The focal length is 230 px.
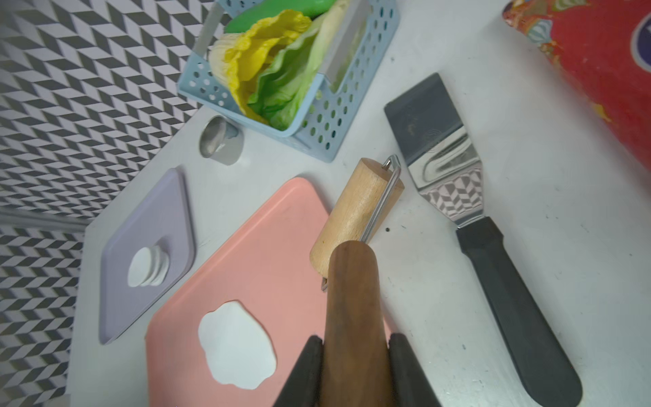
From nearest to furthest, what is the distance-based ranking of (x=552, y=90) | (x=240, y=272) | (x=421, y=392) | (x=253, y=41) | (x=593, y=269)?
(x=421, y=392)
(x=593, y=269)
(x=552, y=90)
(x=253, y=41)
(x=240, y=272)

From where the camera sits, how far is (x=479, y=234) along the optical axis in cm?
18.5

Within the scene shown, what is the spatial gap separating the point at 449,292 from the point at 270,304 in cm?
20.6

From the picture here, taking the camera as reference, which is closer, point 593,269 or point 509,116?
point 593,269

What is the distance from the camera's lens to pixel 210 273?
35.4 cm

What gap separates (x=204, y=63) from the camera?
38.0cm

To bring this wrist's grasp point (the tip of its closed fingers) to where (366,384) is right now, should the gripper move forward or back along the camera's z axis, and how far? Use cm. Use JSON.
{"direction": "back", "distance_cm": 2.8}

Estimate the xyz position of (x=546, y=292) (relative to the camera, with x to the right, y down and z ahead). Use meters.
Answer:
(0.159, 0.058, 0.173)

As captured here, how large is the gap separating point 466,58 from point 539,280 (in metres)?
0.212

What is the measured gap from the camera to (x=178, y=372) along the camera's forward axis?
0.341 m

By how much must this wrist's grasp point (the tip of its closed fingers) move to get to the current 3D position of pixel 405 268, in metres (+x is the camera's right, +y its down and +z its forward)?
(0.062, 0.001, 0.126)

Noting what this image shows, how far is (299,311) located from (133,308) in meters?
0.402

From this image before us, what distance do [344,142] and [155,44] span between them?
409 millimetres

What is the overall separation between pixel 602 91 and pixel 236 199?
0.409 metres

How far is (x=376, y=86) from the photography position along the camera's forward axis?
286 millimetres

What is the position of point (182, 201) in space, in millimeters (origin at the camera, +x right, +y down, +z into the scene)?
(-291, -16, 427)

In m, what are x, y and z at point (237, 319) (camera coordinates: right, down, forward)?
(-0.134, 0.136, 0.304)

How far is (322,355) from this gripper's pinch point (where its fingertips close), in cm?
1.5

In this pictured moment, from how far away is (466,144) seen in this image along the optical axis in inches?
8.34

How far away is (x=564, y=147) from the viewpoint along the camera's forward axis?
0.613 ft

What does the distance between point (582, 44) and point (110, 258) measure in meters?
0.837

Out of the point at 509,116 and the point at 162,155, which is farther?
the point at 162,155

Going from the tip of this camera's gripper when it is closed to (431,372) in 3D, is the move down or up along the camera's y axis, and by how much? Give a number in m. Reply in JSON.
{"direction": "down", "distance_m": 0.077}

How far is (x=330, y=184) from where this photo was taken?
28.4 centimetres

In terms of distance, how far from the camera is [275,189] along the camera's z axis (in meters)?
0.331

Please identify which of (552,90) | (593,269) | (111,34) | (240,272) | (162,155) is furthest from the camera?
(162,155)

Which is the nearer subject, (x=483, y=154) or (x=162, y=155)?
(x=483, y=154)
